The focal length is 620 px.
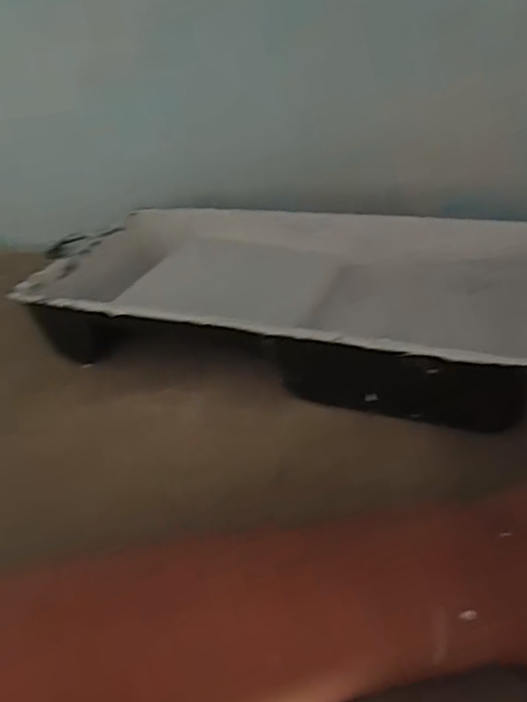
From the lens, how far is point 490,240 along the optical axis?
39.4 centimetres

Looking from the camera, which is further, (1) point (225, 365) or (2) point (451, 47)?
(2) point (451, 47)

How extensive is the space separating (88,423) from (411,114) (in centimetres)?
38.6

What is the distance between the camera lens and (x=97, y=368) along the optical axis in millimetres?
423

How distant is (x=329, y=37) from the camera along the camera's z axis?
21.98 inches

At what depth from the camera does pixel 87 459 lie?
33.6cm

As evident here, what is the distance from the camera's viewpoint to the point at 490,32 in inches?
18.70

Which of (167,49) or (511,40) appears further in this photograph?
(167,49)

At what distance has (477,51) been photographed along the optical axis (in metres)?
0.49

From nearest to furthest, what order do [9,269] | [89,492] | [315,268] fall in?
[89,492] → [315,268] → [9,269]

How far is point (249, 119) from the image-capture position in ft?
1.98

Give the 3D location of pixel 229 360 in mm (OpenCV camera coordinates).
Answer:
(-22, 6, 398)

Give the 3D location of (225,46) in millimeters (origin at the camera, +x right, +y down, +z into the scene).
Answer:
(-36, -290, 584)

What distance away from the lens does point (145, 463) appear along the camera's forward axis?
1.078 ft

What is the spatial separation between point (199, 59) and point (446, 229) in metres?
0.33

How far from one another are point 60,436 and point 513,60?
0.43 metres

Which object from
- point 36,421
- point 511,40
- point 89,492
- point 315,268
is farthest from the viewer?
point 511,40

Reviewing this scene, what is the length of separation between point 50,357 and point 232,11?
367 millimetres

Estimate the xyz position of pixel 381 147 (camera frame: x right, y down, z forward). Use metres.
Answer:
(0.109, -0.189, 0.566)

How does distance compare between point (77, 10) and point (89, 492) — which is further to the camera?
point (77, 10)

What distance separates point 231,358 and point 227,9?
368mm

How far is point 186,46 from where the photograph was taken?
58.6 cm

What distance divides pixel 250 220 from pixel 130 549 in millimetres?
261
